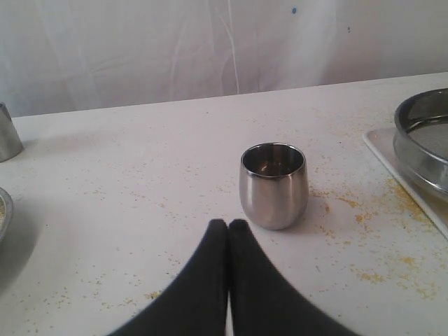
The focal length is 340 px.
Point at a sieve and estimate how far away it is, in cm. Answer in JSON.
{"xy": [430, 120], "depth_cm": 49.4}
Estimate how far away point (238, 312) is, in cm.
7.2
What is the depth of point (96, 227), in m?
0.40
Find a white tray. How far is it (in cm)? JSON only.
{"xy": [379, 140], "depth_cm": 51.7}
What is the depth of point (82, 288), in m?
0.32
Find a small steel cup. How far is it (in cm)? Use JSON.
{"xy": [274, 192], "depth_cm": 33.6}
